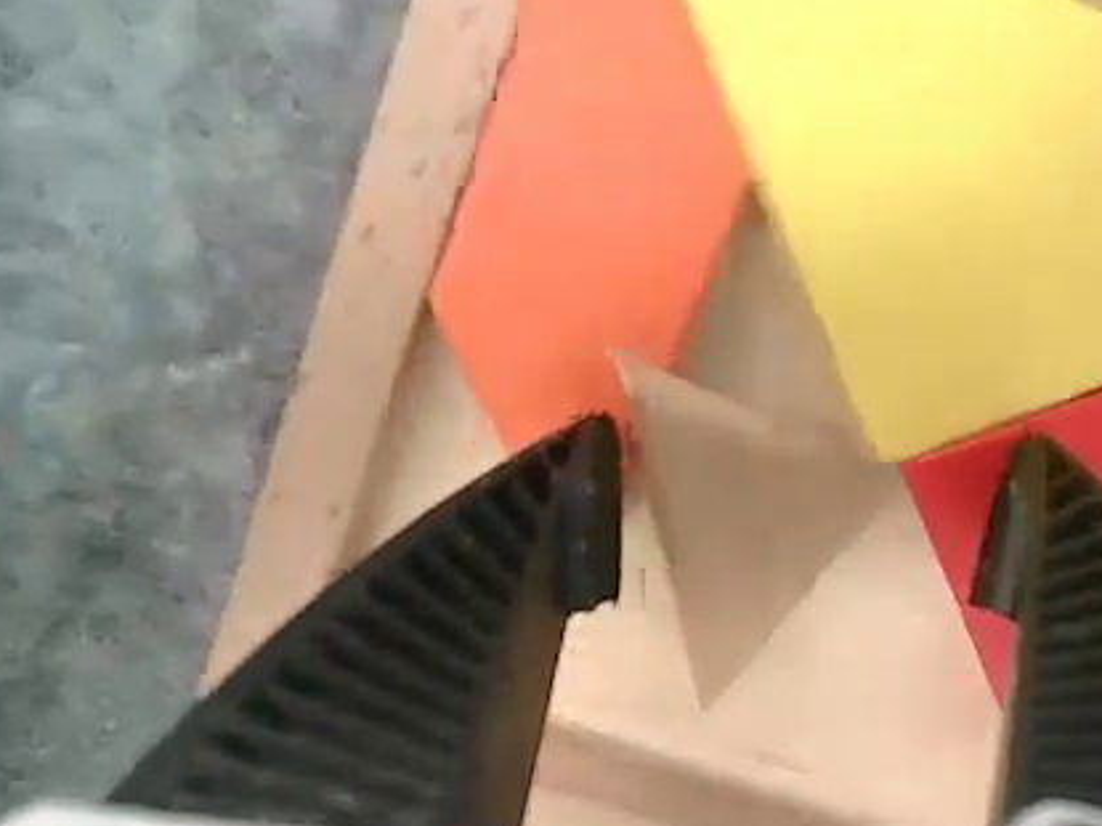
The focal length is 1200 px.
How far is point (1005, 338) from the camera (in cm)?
12.1
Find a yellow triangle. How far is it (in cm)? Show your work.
Pixel: (1034, 203)
Edge pixels: (882, 455), (1080, 3)
Span in pixels = √((1080 − 882)² + (455 − 3)²) = 493 px
Real span ≈ 4.9 cm
Distance from the camera = focal length × real span / span in pixels = 1200 × 4.9 / 493 = 11.9 cm
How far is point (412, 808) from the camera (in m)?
0.081
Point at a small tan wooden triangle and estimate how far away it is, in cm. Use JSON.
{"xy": [755, 497], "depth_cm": 13.2}
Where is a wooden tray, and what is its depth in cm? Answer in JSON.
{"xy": [832, 782], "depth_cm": 14.5}
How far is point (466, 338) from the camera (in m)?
0.129
